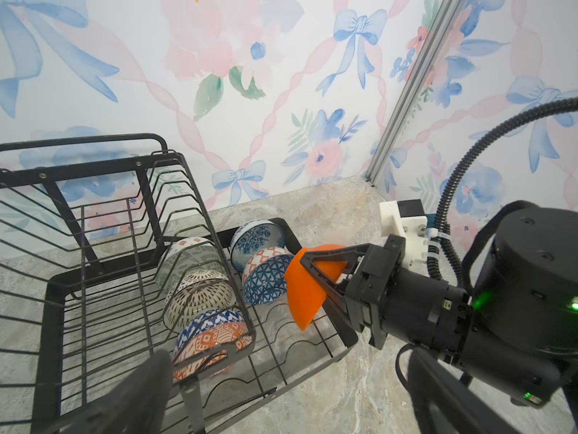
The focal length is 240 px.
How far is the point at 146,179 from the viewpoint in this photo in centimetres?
33.7

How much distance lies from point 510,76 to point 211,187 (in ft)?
2.35

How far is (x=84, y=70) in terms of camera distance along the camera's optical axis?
362 millimetres

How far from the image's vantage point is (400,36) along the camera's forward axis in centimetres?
60.4

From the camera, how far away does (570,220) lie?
0.431 feet

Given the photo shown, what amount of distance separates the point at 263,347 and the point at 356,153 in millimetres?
620

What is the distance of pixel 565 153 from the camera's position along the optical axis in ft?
1.61

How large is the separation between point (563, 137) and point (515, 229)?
576mm

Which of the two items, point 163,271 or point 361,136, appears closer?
point 163,271

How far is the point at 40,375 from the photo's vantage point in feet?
0.96

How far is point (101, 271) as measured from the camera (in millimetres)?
412

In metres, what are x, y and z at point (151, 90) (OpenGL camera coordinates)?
(-0.234, 0.200, -0.418)

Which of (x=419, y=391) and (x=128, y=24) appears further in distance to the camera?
(x=128, y=24)

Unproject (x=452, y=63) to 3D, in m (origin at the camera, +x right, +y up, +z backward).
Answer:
(0.419, 0.366, -0.627)

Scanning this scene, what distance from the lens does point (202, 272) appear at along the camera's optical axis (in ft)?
1.21

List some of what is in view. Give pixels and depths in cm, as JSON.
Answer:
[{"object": "orange bowl", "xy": [301, 300], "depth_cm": 27.9}]

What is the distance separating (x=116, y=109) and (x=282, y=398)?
0.52m

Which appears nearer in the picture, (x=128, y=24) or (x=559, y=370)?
(x=559, y=370)
